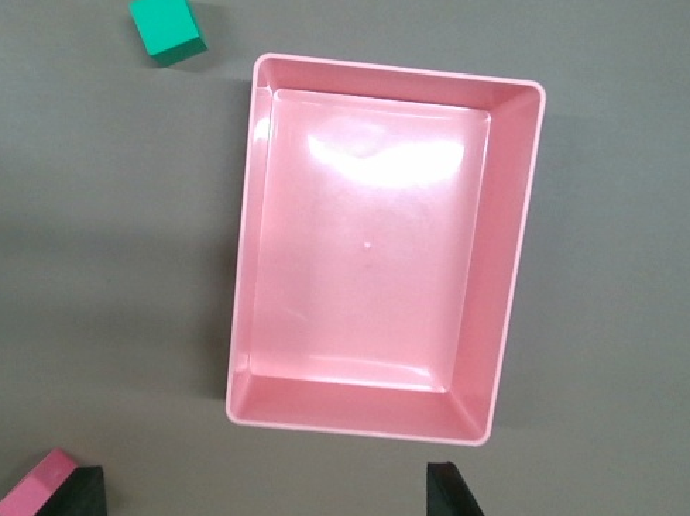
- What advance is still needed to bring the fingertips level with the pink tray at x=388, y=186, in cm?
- About 39.6 cm.
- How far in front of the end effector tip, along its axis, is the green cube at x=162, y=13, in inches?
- About 13.4 in.
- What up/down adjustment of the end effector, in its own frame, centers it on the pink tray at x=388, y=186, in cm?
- Up by 10.1 cm.
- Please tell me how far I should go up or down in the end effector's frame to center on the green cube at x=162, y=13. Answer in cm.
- Up by 24.8 cm.
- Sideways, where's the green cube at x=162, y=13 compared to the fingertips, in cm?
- Left by 10.8 cm.
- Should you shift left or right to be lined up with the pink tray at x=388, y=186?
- Right.
